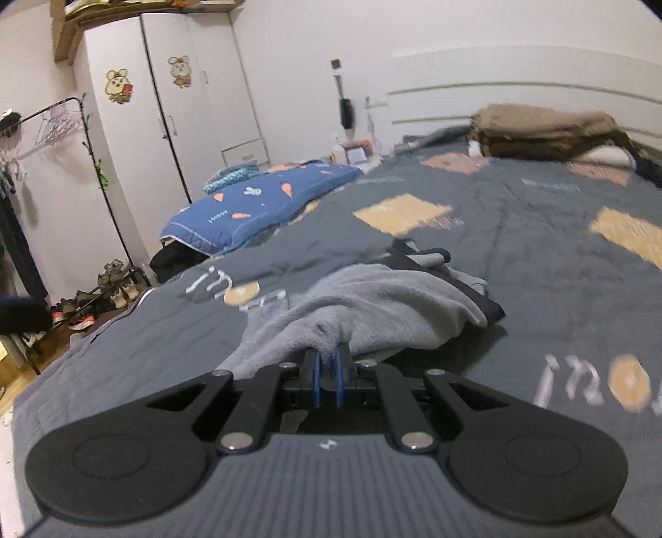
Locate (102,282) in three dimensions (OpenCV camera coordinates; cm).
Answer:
(-146.2, 2.9, 161.5)

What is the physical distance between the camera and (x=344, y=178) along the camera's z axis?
1.12 metres

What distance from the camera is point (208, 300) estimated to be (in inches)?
20.14

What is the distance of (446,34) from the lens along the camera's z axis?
1.10 meters

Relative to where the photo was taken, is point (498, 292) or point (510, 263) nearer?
point (498, 292)

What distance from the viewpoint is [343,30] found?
55.01 inches

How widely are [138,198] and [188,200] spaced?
34.6 centimetres

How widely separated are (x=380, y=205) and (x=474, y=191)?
0.26m

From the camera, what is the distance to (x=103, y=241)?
174.5 cm

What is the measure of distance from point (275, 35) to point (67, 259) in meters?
2.11

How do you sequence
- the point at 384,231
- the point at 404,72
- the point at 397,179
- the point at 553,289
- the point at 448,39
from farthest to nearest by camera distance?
1. the point at 404,72
2. the point at 448,39
3. the point at 397,179
4. the point at 384,231
5. the point at 553,289

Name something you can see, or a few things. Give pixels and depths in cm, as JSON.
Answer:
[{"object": "bedspread", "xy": [517, 248], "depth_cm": 44.4}, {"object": "wardrobe", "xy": [174, 108], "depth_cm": 158.6}]

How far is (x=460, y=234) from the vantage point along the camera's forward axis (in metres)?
0.53

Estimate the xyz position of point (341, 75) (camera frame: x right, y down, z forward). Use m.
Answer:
(0.084, -1.238, 1.593)

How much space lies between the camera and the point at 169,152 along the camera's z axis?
1.65 metres

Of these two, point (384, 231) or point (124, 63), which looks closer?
point (384, 231)

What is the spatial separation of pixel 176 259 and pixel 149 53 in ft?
5.14

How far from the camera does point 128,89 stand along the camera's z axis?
1.31 meters
